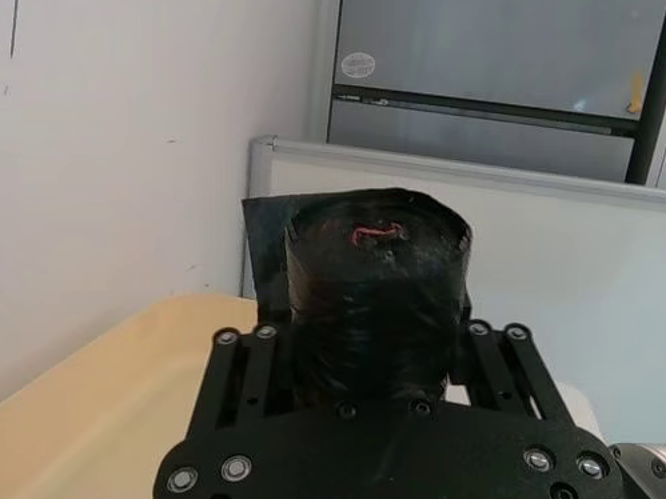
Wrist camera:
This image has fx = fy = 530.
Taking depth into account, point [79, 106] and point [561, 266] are 68.5 cm apart.
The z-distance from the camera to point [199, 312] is 60.2 cm.
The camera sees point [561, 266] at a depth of 80.1 cm.
